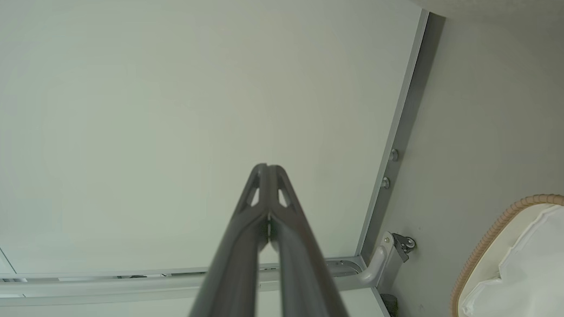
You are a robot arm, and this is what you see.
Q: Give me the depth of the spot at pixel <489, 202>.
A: ~544 millimetres
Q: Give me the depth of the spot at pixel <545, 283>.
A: ~382 millimetres
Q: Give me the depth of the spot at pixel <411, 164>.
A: ~780 millimetres
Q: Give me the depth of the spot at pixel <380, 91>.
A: ~678 millimetres
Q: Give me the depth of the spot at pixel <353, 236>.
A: ~925 millimetres
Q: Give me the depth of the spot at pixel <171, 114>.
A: ~621 millimetres
